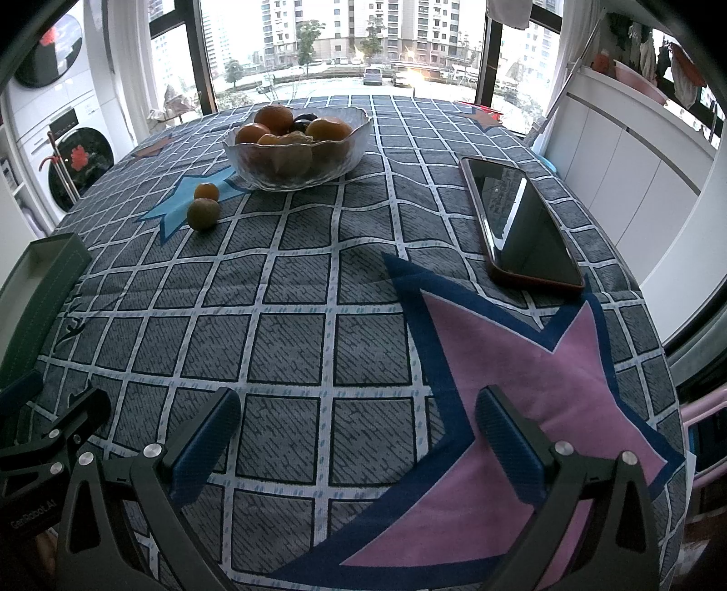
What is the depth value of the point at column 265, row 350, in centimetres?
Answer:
12.6 cm
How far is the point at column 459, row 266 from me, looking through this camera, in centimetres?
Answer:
14.6 cm
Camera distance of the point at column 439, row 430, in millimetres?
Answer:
103 mm
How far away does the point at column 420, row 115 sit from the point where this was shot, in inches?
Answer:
13.6 in
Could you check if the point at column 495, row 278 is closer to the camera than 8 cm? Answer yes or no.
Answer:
no
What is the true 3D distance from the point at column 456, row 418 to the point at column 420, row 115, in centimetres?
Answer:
42.3 cm
